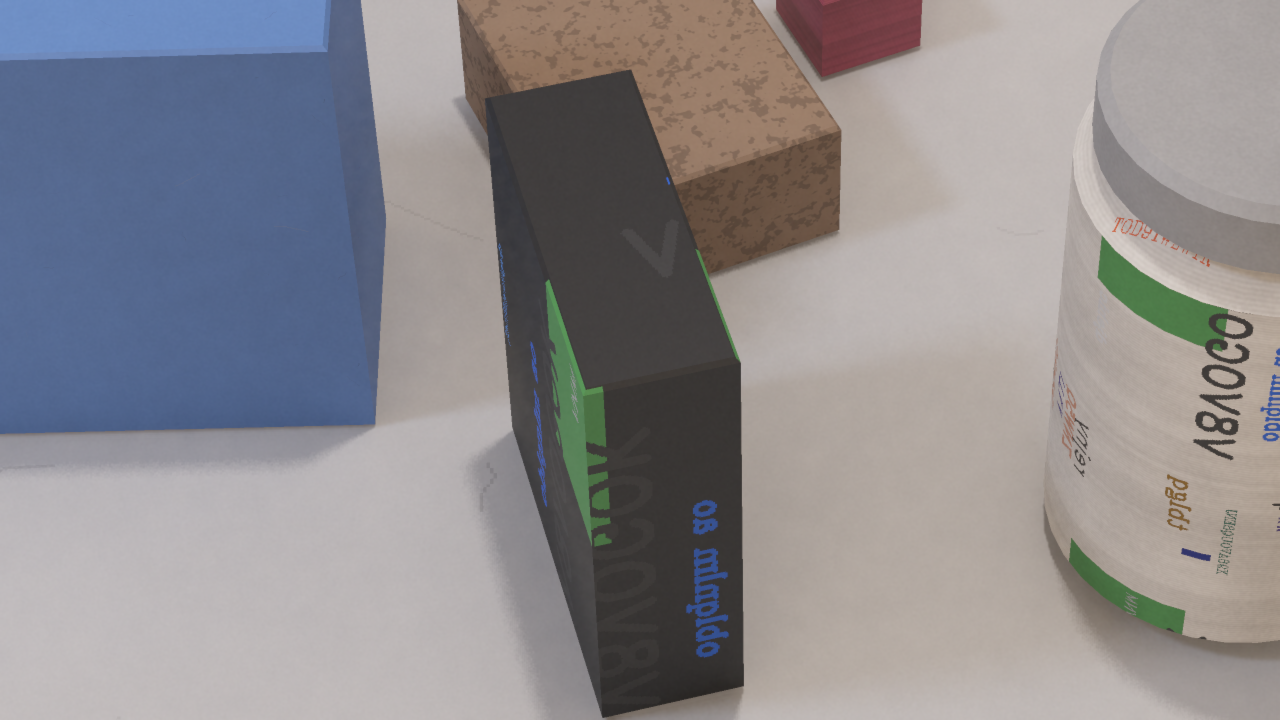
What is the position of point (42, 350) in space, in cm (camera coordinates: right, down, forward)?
(-10.9, -0.2, 64.8)

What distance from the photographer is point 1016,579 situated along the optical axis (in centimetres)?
63.7

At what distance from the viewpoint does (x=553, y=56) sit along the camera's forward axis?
0.689 metres

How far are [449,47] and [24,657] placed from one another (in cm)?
17.1

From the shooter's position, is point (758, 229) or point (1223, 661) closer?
point (1223, 661)

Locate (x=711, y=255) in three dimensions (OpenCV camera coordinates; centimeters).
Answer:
(1.4, -2.0, 68.4)

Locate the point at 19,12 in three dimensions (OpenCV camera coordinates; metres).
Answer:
(-0.105, -0.059, 0.600)

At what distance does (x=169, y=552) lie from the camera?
646 millimetres

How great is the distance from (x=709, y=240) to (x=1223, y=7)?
0.454ft

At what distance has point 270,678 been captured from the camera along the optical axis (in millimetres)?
627

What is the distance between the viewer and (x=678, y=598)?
23.55 inches

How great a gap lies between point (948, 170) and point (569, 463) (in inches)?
5.86

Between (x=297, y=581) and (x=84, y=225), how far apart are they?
0.075 meters

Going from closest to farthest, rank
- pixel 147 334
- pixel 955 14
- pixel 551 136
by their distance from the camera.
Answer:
pixel 551 136, pixel 147 334, pixel 955 14

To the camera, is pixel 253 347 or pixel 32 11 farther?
pixel 253 347

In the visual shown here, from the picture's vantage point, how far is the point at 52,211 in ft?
2.037

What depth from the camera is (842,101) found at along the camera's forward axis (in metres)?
0.720

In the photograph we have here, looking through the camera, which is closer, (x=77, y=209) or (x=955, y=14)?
(x=77, y=209)

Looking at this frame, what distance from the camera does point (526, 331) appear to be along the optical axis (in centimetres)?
61.0

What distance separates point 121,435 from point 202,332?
0.033 m

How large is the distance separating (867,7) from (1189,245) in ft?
0.564

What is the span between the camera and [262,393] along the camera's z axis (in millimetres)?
657

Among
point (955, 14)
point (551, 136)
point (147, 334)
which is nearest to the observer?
point (551, 136)
